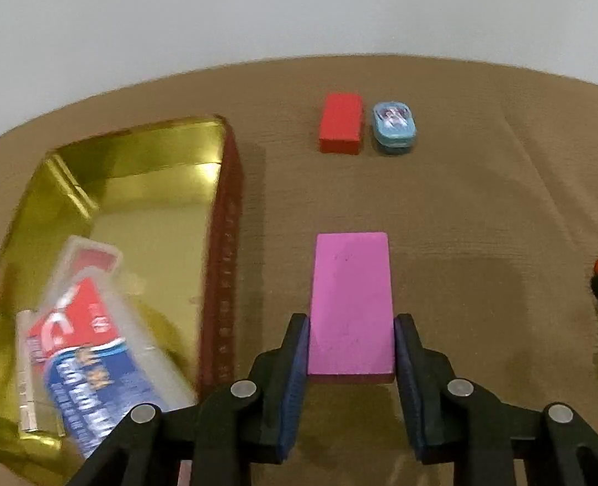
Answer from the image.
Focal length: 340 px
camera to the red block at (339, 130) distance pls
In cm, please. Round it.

23 centimetres.

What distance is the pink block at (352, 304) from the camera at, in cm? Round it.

12 centimetres.

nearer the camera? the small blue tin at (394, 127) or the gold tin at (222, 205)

The gold tin.

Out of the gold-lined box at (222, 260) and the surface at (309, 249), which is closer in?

The gold-lined box at (222, 260).

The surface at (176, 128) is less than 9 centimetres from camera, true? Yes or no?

No.

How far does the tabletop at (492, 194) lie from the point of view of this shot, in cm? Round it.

21 centimetres.

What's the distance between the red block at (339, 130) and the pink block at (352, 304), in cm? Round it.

15 centimetres.

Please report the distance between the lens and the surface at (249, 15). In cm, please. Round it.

28 centimetres.

